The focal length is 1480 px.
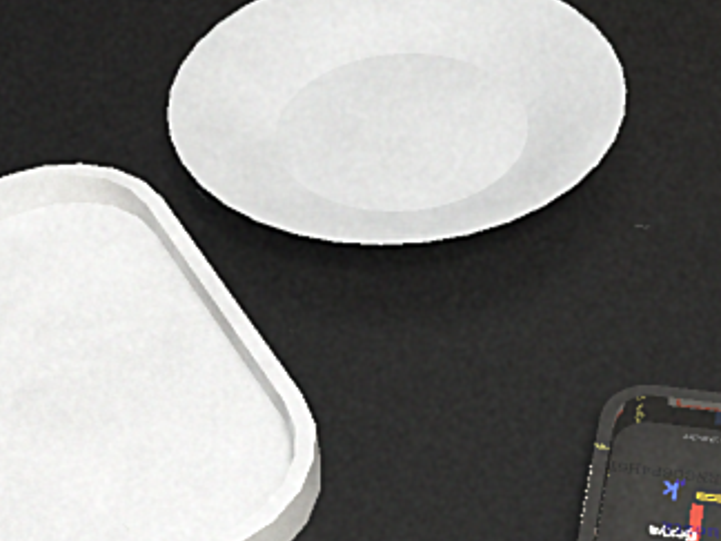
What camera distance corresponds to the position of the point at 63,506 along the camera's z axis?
493 mm

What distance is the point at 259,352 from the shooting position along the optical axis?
516 mm

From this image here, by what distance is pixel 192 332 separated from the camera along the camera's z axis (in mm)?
546

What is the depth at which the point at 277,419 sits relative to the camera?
0.512 m

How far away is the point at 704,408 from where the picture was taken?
48.3cm

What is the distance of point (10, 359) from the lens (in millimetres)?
544

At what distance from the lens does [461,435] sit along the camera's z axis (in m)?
0.502

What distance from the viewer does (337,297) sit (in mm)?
557

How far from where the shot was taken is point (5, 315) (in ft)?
1.841
